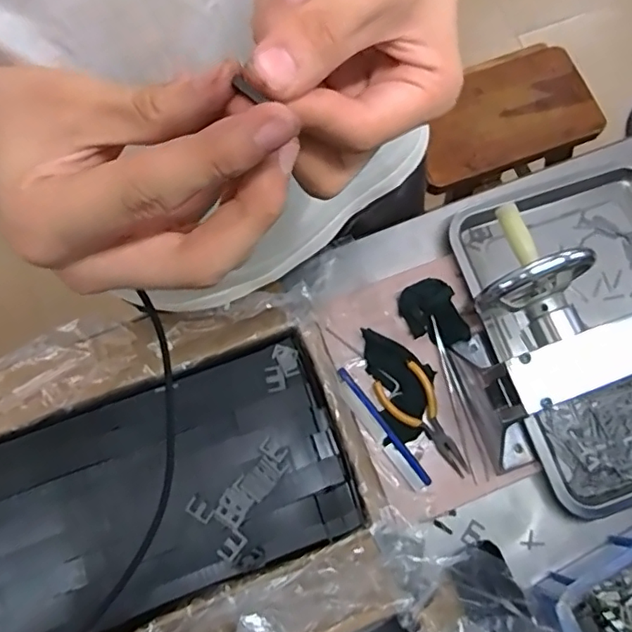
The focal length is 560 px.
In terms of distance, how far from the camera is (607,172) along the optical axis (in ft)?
2.163

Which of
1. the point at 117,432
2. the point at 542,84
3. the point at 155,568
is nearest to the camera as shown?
the point at 155,568

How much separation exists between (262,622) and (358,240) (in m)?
0.390

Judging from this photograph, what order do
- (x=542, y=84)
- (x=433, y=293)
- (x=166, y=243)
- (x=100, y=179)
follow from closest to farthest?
1. (x=100, y=179)
2. (x=166, y=243)
3. (x=433, y=293)
4. (x=542, y=84)

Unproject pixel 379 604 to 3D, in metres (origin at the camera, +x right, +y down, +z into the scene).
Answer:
(0.054, 0.245, 0.482)

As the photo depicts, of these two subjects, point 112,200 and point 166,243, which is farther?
point 166,243

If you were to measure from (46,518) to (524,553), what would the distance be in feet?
1.504

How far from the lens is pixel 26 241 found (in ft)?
0.621

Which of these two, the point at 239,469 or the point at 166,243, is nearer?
the point at 166,243

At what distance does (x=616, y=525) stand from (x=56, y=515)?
1.761 ft

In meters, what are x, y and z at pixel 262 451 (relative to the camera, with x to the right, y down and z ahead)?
(-0.049, 0.125, 0.527)

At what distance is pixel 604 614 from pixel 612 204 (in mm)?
433

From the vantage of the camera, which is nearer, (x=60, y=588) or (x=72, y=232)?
(x=72, y=232)

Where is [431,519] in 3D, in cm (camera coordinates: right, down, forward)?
(11.3, 19.8, 55.2)

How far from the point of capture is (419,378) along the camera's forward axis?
23.08 inches

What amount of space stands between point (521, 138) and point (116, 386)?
72.6 centimetres

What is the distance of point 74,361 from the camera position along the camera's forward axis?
598 millimetres

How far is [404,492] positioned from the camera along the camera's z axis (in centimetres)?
56.1

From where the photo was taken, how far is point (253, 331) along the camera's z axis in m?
0.566

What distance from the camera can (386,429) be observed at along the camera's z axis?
1.890 ft

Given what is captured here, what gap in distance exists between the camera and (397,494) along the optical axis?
0.560 meters

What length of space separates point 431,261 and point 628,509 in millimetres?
319

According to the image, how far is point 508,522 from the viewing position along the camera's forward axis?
568mm
